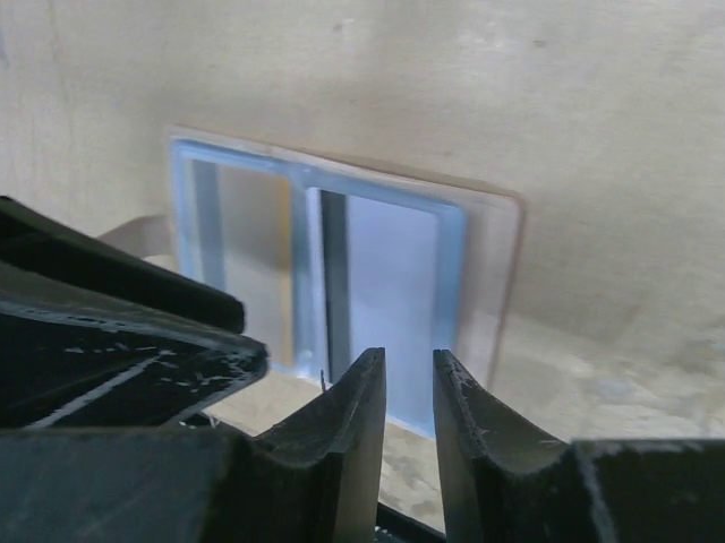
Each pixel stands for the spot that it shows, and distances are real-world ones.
The spot at (536, 376) lies at a distance from the spot at (638, 284) of about 49 millimeters.
From the lens, the spot at (348, 421) is about 87 millimeters away.
Along the viewing axis, the spot at (397, 311) lies beyond the spot at (70, 395) by 62 millimeters.
